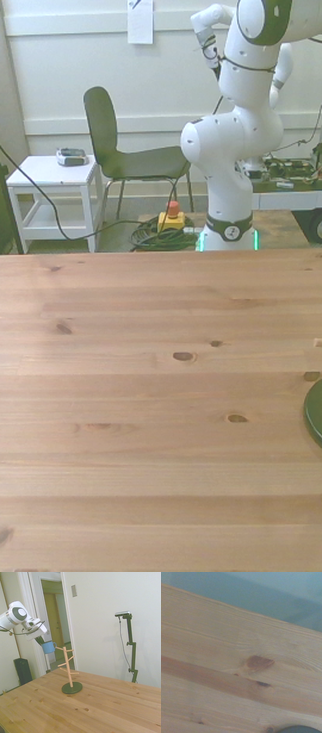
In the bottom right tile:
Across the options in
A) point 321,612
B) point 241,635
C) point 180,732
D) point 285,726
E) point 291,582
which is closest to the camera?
point 180,732

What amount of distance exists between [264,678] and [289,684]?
45mm

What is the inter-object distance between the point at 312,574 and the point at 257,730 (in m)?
0.533

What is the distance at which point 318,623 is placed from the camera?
1.023m

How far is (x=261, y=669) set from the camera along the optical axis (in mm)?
515

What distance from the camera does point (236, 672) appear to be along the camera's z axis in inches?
19.75

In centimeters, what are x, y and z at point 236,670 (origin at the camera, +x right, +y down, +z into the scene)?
(-0.8, 3.0, 50.3)

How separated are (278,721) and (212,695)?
116 mm

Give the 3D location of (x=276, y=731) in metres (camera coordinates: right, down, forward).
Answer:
(0.056, 0.128, 0.484)

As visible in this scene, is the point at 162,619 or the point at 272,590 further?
the point at 272,590

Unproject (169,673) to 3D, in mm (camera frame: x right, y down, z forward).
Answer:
(-112, 33, 472)

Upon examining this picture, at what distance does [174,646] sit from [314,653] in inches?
9.87

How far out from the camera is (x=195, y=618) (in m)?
0.516

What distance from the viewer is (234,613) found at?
54.0 centimetres

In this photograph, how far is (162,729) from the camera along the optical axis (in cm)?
44.0

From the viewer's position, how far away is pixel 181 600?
1.709ft

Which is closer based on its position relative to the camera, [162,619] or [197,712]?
[197,712]

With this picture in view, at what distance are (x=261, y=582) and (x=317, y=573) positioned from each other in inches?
6.31

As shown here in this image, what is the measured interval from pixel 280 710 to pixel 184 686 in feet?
0.532

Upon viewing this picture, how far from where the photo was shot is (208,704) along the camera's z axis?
0.471m

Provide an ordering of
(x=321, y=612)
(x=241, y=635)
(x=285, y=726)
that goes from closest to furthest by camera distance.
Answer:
(x=285, y=726)
(x=241, y=635)
(x=321, y=612)

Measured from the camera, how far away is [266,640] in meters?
0.538
